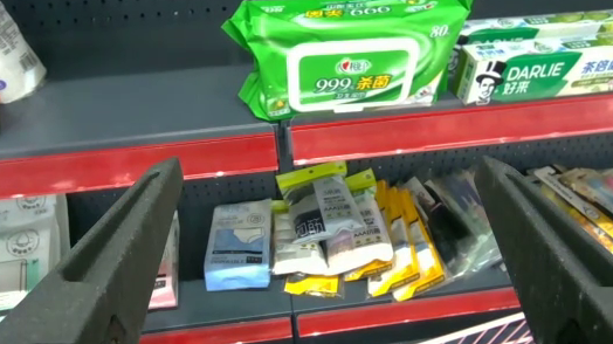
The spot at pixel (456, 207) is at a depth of 93.7 cm.
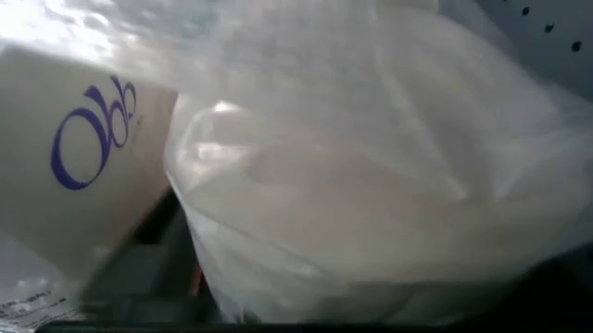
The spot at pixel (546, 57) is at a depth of 20.3 cm.
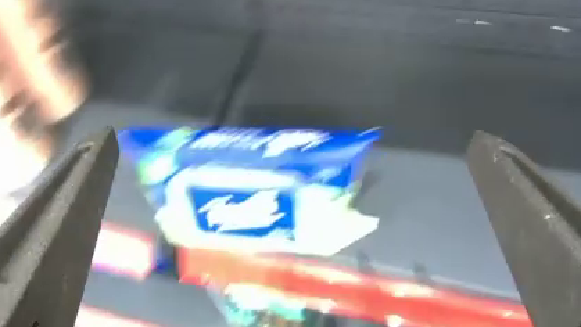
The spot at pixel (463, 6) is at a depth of 49.7 cm.
